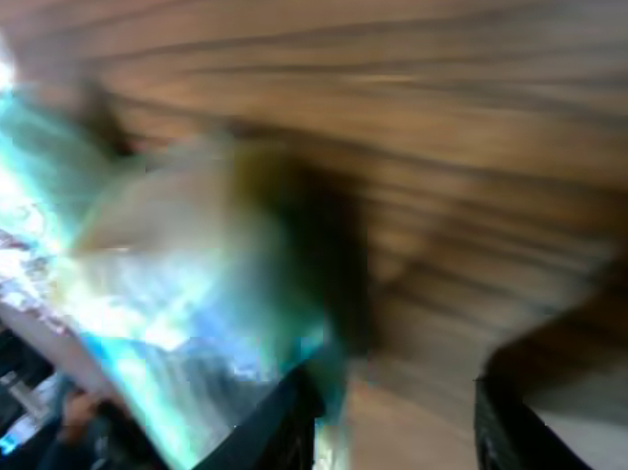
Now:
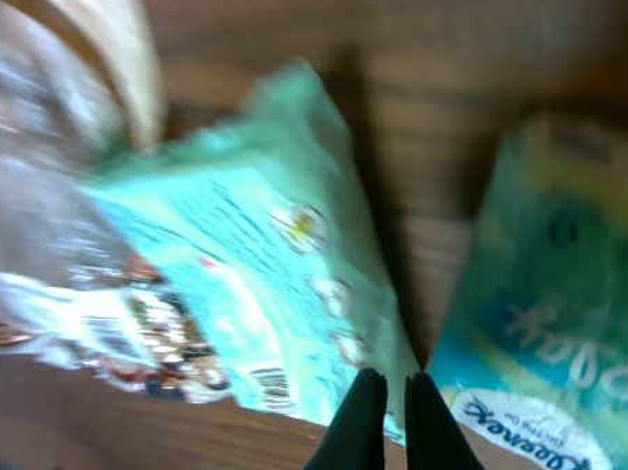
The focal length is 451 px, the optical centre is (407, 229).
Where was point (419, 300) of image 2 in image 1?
hidden
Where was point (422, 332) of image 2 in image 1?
hidden
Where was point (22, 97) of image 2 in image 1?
out of view
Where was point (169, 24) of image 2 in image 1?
out of view
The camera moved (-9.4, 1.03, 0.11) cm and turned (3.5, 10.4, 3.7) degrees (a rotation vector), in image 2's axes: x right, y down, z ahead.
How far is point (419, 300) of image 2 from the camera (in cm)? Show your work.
Match in image 1: hidden, so can't triangulate
Depth ≈ 13.2 cm
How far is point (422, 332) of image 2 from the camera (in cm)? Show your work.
Match in image 1: hidden, so can't triangulate
Depth ≈ 13.8 cm
